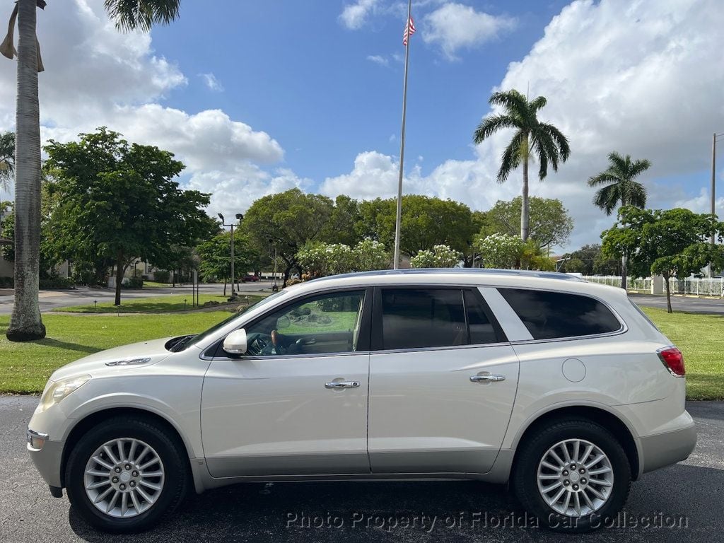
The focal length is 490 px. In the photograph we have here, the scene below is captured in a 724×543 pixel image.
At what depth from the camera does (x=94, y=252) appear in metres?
25.0

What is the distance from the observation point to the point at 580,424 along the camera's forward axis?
10.8 ft

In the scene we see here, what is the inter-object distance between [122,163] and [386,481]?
26.6 m

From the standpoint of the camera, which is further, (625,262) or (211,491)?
(625,262)

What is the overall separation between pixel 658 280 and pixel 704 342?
4501 cm

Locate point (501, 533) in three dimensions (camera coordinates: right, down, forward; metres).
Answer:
(0.94, 1.76, 3.32)

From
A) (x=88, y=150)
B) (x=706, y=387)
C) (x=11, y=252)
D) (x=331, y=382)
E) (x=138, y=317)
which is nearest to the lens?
(x=331, y=382)

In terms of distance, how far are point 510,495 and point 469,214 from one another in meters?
49.8

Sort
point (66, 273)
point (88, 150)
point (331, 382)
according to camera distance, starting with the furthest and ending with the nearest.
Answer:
1. point (66, 273)
2. point (88, 150)
3. point (331, 382)

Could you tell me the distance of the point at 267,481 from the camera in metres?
3.37

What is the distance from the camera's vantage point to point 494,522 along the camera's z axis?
346 centimetres

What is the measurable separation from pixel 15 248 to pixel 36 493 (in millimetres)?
9441

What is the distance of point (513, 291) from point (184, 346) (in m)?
2.45

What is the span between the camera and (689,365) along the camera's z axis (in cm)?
954

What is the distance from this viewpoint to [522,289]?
11.7 feet

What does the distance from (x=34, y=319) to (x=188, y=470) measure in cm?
1058

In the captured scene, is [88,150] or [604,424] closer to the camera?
[604,424]

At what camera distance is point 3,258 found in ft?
143

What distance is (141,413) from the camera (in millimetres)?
3334

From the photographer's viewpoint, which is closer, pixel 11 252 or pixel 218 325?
pixel 218 325

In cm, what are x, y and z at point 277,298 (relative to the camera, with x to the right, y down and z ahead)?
(-62, 20, 360)

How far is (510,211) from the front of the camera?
5562 centimetres

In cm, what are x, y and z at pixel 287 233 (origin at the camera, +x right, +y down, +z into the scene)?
(-705, -358, 4666)
